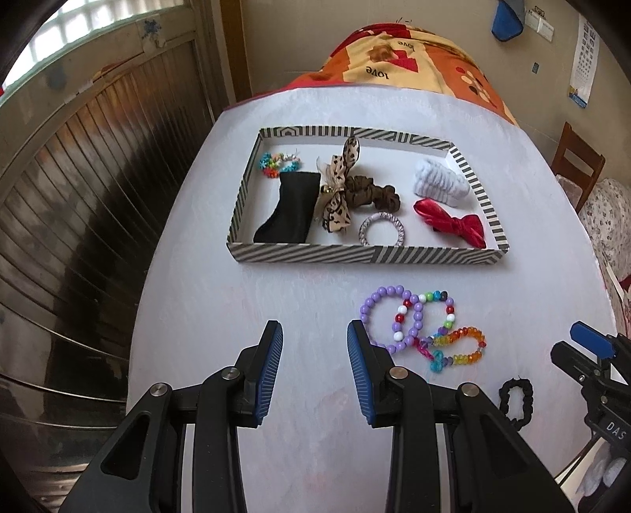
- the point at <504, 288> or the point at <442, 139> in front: the point at <504, 288>
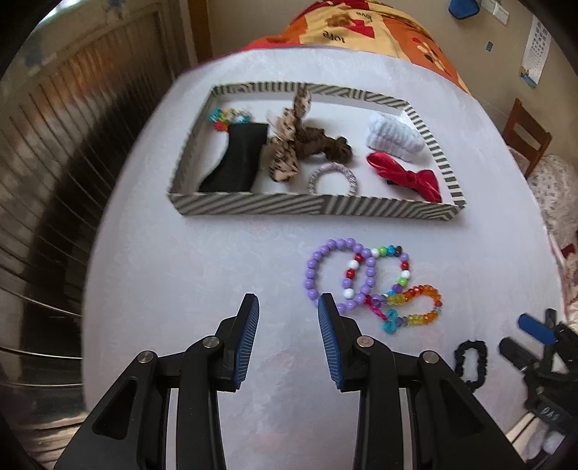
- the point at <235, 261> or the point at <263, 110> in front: the point at <235, 261>
